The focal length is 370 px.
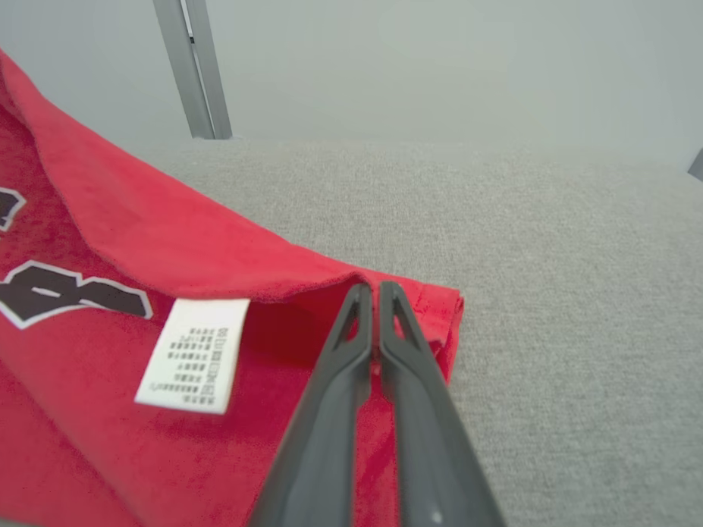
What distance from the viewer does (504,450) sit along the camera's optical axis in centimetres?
13.8

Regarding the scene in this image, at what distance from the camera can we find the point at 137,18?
1.864 feet

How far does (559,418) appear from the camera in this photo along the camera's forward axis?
14.7 centimetres

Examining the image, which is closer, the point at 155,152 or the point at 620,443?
the point at 620,443

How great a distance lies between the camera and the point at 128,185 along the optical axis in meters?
0.15

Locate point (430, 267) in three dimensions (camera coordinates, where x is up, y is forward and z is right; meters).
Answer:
(-0.002, 0.211, 0.045)

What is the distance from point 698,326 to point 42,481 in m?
0.29

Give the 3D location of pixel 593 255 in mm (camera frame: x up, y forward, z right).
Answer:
(5, 224, 148)

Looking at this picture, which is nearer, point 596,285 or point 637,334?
point 637,334

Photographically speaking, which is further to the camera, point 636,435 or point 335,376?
point 636,435

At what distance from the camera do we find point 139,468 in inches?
4.71

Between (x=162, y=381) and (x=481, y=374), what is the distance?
12.4cm

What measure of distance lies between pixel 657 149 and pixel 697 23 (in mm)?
221

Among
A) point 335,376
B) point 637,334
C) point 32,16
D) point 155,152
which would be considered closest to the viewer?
point 335,376

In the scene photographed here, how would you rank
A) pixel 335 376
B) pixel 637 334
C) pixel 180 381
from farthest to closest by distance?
pixel 637 334 > pixel 180 381 > pixel 335 376

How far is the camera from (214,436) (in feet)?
0.43

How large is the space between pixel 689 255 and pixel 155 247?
0.995ft

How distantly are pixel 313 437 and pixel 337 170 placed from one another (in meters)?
0.27

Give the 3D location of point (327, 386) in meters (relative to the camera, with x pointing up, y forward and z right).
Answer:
(-0.023, 0.071, -0.005)

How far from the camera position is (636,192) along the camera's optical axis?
0.29 metres

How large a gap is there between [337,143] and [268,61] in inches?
13.72

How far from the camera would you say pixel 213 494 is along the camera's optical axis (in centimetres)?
11.8

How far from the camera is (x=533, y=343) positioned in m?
0.17
